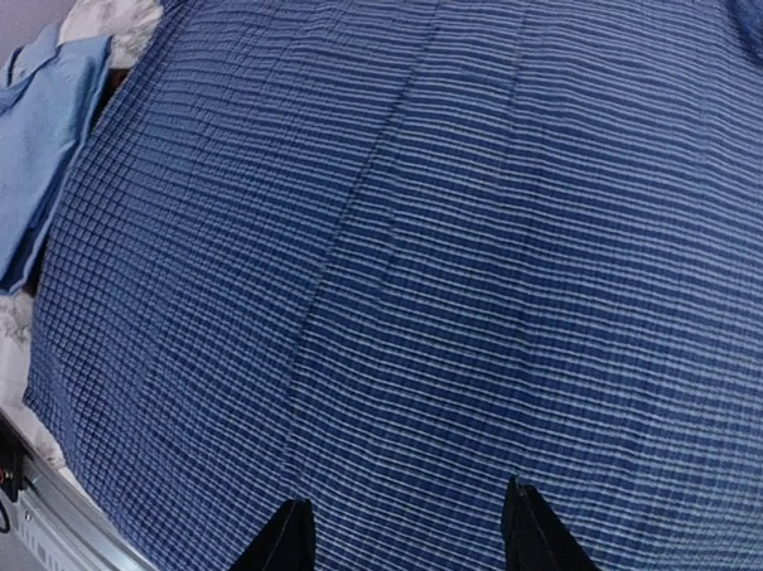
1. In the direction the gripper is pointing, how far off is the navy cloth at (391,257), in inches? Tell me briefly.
5.5 in in the pointing direction.
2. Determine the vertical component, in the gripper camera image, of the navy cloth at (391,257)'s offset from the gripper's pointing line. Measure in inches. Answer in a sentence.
I'd say 0.5 in up.
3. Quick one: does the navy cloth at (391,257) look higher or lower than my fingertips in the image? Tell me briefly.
In the image, the navy cloth at (391,257) appears higher than the fingertips.
